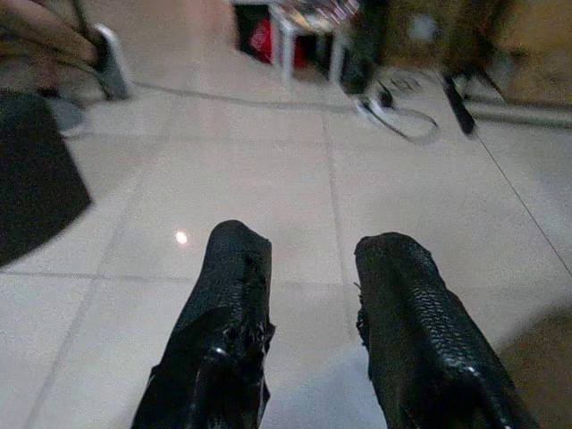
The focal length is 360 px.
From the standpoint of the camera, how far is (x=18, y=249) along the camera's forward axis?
86.3 centimetres

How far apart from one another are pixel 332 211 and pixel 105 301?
584mm

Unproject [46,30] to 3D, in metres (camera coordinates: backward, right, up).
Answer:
(-1.034, -0.677, 0.508)

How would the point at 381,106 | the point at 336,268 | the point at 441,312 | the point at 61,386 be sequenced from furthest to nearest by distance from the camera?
1. the point at 381,106
2. the point at 336,268
3. the point at 61,386
4. the point at 441,312

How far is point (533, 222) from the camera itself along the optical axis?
97.5 centimetres

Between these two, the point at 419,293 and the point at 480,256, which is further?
the point at 480,256

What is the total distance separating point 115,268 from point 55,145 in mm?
324

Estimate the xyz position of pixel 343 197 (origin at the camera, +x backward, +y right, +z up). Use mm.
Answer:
(-1021, 161, 36)

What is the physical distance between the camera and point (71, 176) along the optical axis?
2.978 ft

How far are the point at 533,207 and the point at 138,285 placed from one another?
105.3 centimetres

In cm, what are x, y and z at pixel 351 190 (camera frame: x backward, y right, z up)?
(-104.0, 18.7, 5.5)

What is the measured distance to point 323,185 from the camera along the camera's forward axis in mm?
1051

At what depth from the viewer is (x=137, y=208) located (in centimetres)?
97.6

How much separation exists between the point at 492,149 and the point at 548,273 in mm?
493

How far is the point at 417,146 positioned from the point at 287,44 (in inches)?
23.86

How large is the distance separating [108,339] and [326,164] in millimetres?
735

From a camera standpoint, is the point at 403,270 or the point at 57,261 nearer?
the point at 403,270

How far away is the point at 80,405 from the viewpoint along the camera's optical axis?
643 millimetres

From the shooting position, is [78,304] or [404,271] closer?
[404,271]

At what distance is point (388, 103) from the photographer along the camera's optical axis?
4.180 feet

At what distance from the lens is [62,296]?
80.4 centimetres

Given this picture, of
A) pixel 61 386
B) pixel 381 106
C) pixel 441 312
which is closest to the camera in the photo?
pixel 441 312

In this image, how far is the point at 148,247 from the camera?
88.9 cm
